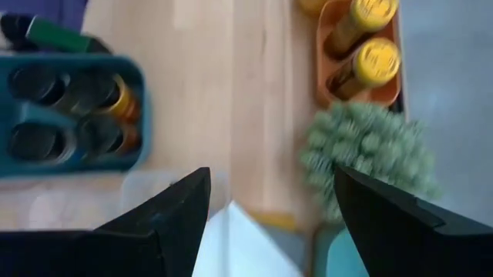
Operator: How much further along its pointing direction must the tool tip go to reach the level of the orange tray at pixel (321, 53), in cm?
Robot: About 28.9 cm along the axis.
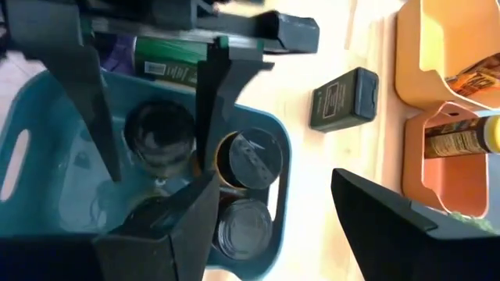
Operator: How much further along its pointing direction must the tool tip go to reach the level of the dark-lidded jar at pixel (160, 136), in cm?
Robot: About 5.8 cm along the axis.
